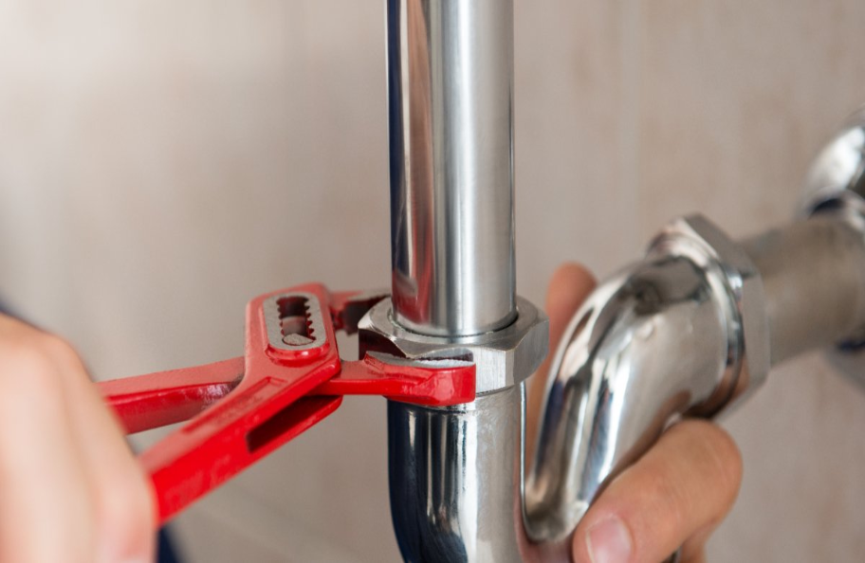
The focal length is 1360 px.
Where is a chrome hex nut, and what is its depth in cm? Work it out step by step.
Location: (481, 349)
Edge pixels: (359, 334), (545, 353)
Span in pixels = sqrt((545 - 359)**2 + (353 - 334)**2) = 187 px
Real span ~ 4.5 cm
Depth = focal length * real span / span in pixels = 1360 * 4.5 / 187 = 32.7 cm
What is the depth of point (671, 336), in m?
0.385
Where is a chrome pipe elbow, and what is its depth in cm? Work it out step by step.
Location: (644, 367)
Edge pixels: (527, 532), (738, 247)
Span in pixels = sqrt((738 - 527)**2 + (532 - 247)**2) = 355 px
Real span ~ 10.1 cm
Depth = focal length * real span / span in pixels = 1360 * 10.1 / 355 = 38.7 cm
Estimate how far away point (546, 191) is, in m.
0.570
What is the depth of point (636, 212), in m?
0.550
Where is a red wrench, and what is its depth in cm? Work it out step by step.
Location: (269, 392)
Edge pixels: (130, 432), (469, 361)
Span in pixels = sqrt((469 - 130)**2 + (432 - 361)**2) = 346 px
Real span ~ 8.0 cm
Depth = focal length * real span / span in pixels = 1360 * 8.0 / 346 = 31.4 cm
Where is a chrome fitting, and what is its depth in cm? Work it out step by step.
Location: (740, 301)
Edge pixels: (696, 216), (753, 390)
Span in pixels = sqrt((753 - 696)**2 + (390 - 216)**2) = 183 px
Real span ~ 5.4 cm
Depth = focal length * real span / span in pixels = 1360 * 5.4 / 183 = 40.1 cm
